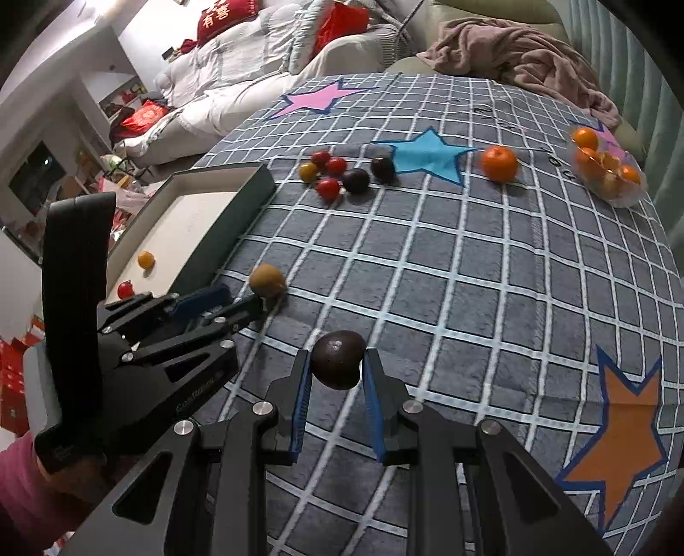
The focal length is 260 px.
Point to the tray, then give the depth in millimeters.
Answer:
[180, 223], 297 millimeters

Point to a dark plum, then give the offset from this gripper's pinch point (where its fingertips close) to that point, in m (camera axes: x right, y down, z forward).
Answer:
(338,365), offset (0.000, -0.005, -0.019)

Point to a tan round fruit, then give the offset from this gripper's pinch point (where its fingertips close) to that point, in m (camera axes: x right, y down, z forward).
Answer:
[266, 280], offset (-0.050, -0.045, 0.055)

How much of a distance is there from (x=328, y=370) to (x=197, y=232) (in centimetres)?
24.9

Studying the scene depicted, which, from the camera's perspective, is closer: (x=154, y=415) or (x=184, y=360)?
(x=154, y=415)

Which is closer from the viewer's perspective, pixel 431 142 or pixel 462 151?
pixel 462 151

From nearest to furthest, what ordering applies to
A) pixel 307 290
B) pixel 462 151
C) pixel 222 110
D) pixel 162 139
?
pixel 307 290 < pixel 462 151 < pixel 222 110 < pixel 162 139

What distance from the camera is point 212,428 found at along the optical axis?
68mm

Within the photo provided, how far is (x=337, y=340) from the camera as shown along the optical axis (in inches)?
4.59

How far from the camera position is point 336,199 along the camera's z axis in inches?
9.53

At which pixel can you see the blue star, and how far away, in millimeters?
[431,153], 238 millimeters

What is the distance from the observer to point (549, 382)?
0.118 metres

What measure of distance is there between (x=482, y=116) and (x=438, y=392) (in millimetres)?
375

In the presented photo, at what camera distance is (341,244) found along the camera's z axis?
0.212m

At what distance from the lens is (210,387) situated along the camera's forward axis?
10.9 cm

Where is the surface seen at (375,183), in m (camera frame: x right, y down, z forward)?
(0.040, -0.107, 0.242)

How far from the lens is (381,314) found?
173 millimetres

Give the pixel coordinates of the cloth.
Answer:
(427, 265)

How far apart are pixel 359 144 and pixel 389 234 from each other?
14.2 centimetres

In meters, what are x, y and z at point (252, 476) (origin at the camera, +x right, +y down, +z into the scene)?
(-0.019, 0.042, 0.047)

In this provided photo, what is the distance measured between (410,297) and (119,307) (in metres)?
0.210

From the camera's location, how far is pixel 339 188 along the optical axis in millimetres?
237
